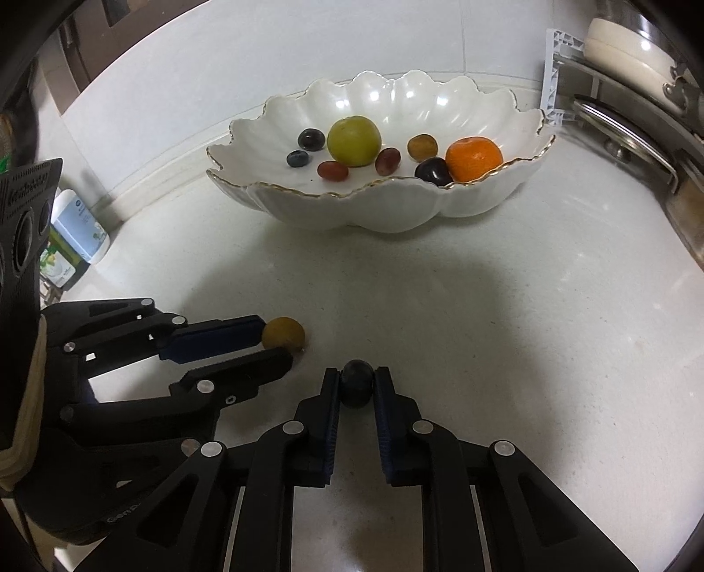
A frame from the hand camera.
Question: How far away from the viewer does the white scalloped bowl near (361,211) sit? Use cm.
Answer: 12.6 cm

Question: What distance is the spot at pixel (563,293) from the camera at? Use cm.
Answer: 13.5 cm

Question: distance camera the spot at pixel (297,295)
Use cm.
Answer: 16.8 cm

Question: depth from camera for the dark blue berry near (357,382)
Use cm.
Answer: 11.1 cm

